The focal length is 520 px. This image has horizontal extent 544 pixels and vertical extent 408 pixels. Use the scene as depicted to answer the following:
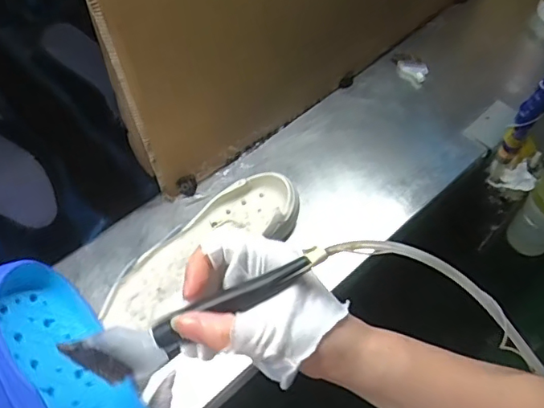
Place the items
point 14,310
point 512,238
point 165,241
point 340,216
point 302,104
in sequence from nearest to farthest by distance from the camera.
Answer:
point 14,310 < point 165,241 < point 340,216 < point 302,104 < point 512,238

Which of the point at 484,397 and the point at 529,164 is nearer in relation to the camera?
the point at 484,397

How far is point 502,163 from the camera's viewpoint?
2.369 ft

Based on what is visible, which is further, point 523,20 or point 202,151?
point 523,20

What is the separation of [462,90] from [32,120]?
0.652 meters

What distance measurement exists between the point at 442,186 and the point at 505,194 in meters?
0.133

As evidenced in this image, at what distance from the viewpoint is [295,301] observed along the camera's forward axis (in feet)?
1.012

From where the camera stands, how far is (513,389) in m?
0.323

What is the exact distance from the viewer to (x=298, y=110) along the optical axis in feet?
2.381

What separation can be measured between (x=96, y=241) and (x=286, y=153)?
0.864 ft

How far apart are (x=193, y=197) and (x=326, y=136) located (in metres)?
0.206

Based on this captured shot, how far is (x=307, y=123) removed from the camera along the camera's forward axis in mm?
734

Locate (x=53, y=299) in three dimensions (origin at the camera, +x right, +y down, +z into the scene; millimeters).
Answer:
(-154, 67, 376)

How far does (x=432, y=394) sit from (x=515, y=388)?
0.182 ft

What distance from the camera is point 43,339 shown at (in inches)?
14.05

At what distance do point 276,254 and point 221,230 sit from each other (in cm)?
30.1

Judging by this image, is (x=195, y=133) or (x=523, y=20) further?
(x=523, y=20)

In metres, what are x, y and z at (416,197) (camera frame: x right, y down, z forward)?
(0.188, -0.008, 0.674)

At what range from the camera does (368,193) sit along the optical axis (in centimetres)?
67.5

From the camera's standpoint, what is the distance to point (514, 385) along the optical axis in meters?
0.325

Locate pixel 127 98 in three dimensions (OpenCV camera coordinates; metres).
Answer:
(-0.138, -0.101, 0.508)

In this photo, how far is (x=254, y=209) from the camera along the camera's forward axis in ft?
2.049

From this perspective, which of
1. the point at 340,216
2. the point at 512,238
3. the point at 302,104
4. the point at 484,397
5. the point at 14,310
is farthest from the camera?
the point at 512,238
